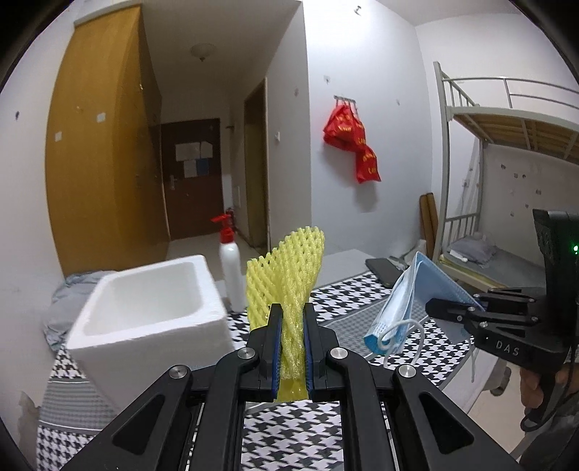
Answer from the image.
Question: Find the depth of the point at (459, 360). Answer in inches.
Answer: ~10.5 inches

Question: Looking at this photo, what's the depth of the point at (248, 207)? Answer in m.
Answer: ~2.899 metres

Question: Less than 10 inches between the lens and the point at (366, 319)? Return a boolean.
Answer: False

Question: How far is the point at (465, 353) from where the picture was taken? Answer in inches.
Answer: ~10.8 inches

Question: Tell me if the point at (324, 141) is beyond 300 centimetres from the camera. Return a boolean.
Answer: False

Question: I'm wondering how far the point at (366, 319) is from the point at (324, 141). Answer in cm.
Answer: ~131.3 centimetres

